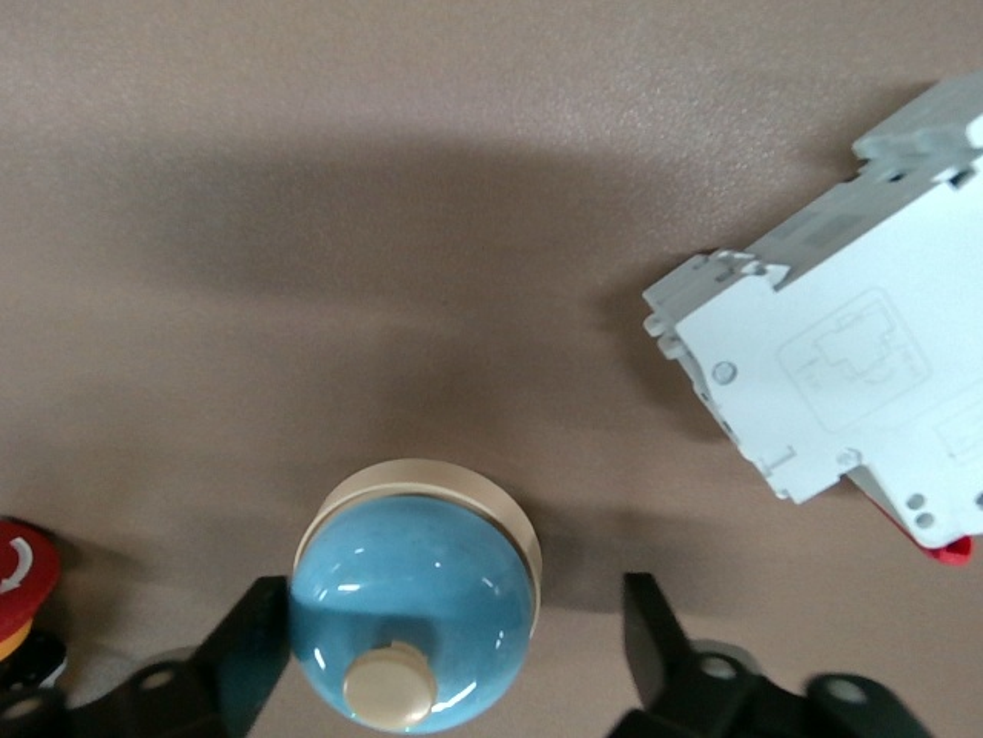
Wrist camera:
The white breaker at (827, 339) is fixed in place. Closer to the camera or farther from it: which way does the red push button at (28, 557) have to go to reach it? closer
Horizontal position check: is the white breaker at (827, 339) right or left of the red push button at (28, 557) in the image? right
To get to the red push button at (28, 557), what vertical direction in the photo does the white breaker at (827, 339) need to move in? down
